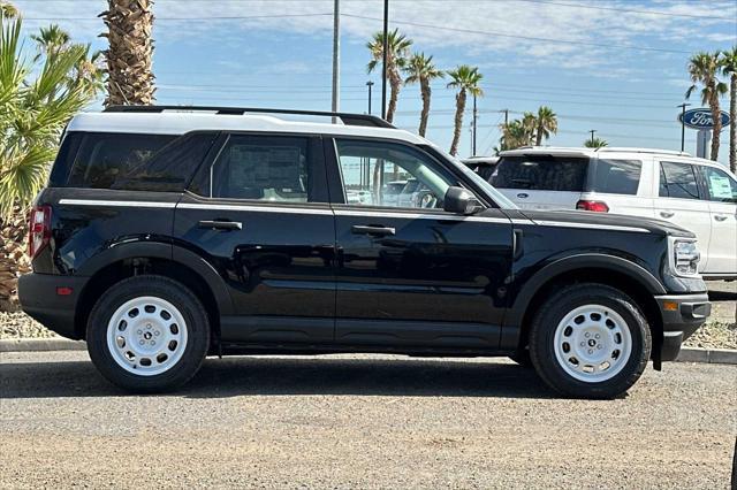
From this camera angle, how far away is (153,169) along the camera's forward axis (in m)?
6.40

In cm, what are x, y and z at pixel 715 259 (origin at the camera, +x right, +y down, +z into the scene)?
(492, 20, 1220)

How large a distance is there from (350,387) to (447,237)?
145cm

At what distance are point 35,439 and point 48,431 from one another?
0.19 meters

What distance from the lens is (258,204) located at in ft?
20.7

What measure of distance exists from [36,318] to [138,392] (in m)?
0.94

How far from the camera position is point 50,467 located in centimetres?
458

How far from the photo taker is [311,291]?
6254 mm

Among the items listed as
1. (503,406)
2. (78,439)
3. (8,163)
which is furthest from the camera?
(8,163)

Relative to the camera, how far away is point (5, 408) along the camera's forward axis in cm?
592

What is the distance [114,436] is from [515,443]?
7.94 ft

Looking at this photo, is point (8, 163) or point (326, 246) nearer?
point (326, 246)

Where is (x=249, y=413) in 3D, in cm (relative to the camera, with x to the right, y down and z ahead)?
(-81, 114, 582)

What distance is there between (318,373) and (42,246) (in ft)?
8.14

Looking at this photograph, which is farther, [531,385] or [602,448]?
[531,385]

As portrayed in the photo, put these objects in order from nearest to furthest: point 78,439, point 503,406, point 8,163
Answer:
point 78,439 < point 503,406 < point 8,163

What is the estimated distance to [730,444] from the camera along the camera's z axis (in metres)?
5.30

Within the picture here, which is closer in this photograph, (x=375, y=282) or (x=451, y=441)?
(x=451, y=441)

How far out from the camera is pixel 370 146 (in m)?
6.53

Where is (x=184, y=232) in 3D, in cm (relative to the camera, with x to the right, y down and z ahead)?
(-133, -9, 621)

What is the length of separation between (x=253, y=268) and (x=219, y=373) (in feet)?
4.74

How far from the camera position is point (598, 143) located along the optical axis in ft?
220

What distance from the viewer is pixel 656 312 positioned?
6434 millimetres
